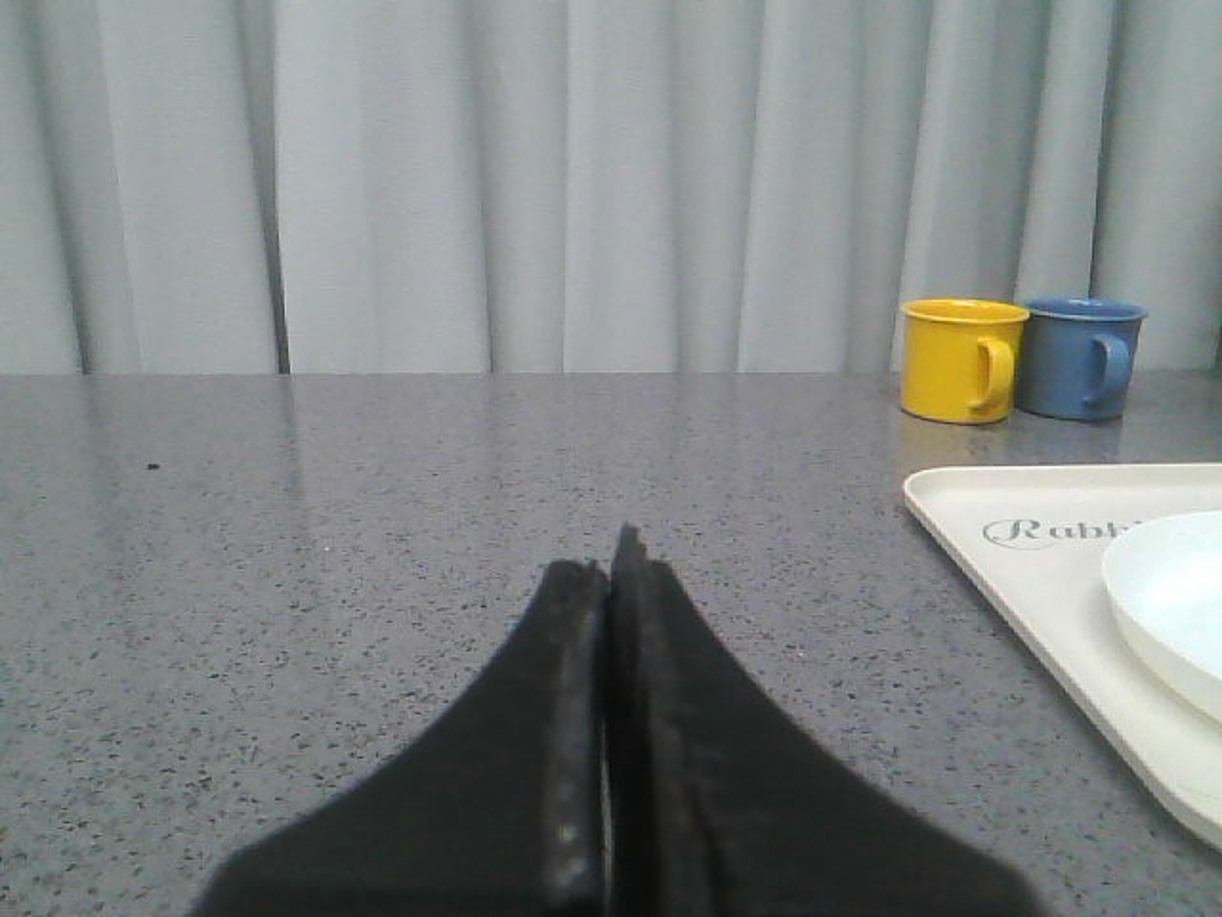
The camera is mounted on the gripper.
**How wide does the yellow mug seen at (x=961, y=342) measure? (in cm) Round it. Return JSON.**
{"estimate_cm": 7}

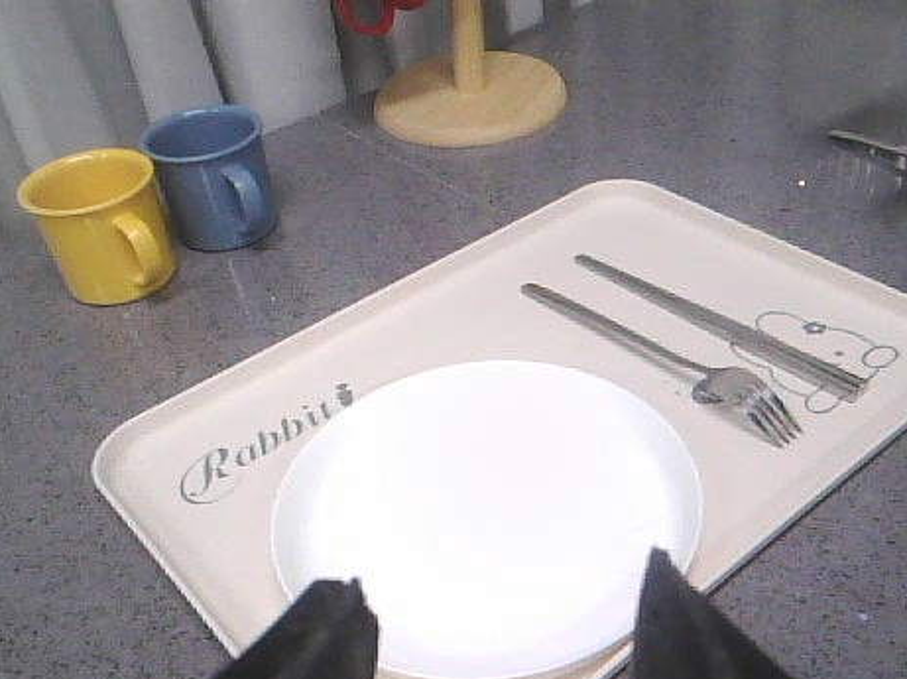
**How wide does the blue mug seen at (x=207, y=152) measure? (in cm) Round it. Return JSON.**
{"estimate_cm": 6}

